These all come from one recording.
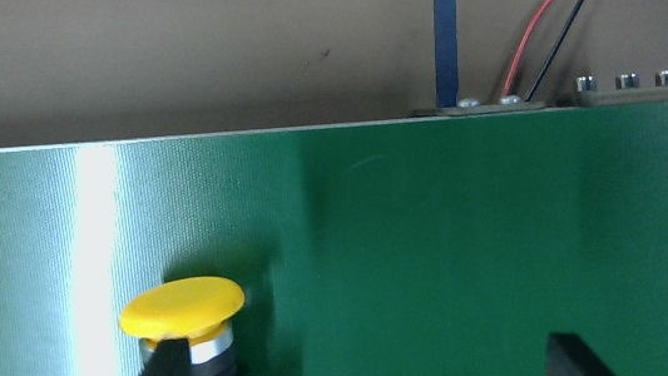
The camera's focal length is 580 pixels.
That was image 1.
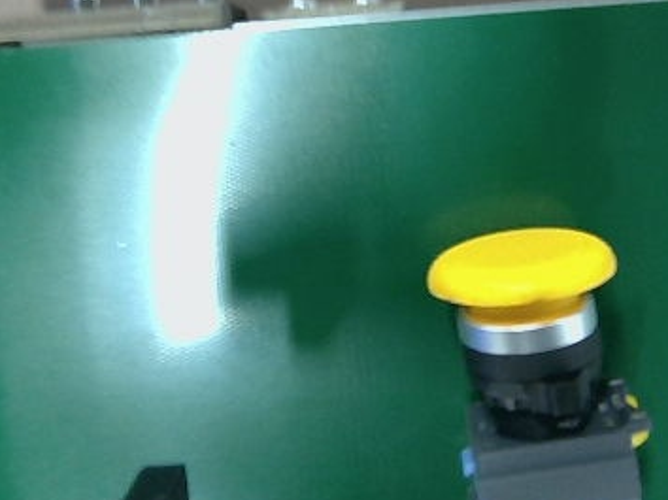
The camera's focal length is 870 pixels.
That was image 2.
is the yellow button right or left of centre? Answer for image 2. Right.
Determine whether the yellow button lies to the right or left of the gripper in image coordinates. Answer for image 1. Left.
